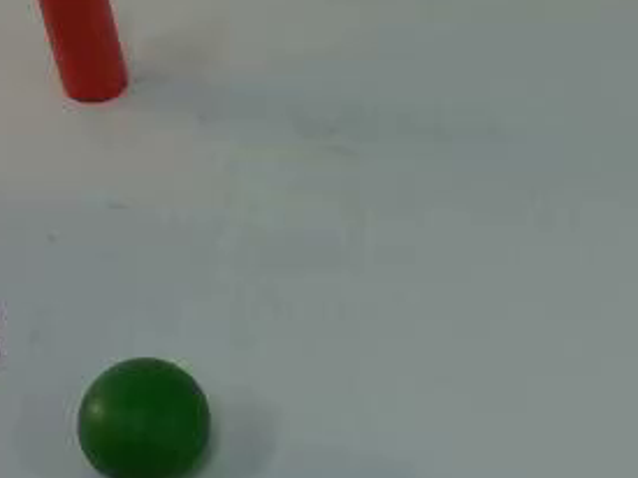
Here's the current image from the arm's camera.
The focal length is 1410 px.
Question: Which is further into the scene, the spot at pixel (254, 151) or the spot at pixel (177, 407)?
Answer: the spot at pixel (254, 151)

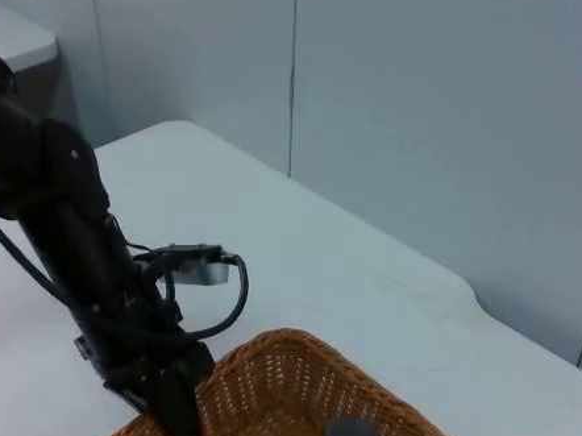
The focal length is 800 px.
Question: Which is further into the scene, the grey partition wall seen at (452, 91) or the spot at pixel (161, 262)?
Answer: the grey partition wall seen at (452, 91)

